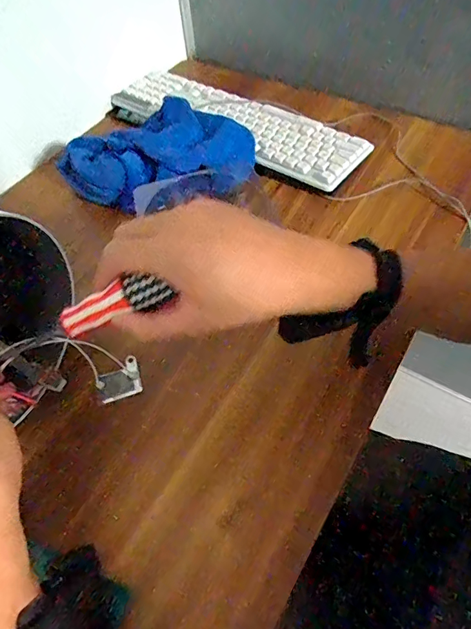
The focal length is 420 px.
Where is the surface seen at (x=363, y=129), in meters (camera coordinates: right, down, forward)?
(0.212, -0.306, 0.700)

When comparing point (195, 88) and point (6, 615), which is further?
point (195, 88)

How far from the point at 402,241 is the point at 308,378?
0.266m

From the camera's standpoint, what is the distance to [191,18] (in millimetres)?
809

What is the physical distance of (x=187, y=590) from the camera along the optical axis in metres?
0.342

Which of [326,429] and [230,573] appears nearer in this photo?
[230,573]

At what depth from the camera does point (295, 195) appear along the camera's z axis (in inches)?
23.06

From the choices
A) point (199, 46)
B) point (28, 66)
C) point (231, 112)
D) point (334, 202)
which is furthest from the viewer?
point (28, 66)

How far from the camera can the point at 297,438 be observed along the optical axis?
41.5 centimetres

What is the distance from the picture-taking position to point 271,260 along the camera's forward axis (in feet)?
0.926

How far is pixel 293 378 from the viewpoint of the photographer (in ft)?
1.400

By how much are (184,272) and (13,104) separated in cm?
104.7

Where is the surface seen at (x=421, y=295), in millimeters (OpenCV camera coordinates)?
(242, -25, 552)

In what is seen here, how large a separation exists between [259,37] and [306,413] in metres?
0.634

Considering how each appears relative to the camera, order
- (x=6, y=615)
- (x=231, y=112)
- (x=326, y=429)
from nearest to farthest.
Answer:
(x=6, y=615) < (x=326, y=429) < (x=231, y=112)

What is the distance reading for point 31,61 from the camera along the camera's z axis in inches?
37.94

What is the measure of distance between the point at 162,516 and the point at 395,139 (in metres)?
0.639

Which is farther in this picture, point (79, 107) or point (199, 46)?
point (79, 107)

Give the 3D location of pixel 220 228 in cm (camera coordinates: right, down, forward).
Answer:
(-1.0, -5.6, 27.6)

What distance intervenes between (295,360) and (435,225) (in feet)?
0.962

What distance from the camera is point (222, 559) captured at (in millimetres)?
363

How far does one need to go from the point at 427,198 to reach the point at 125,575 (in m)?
0.550

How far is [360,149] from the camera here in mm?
602
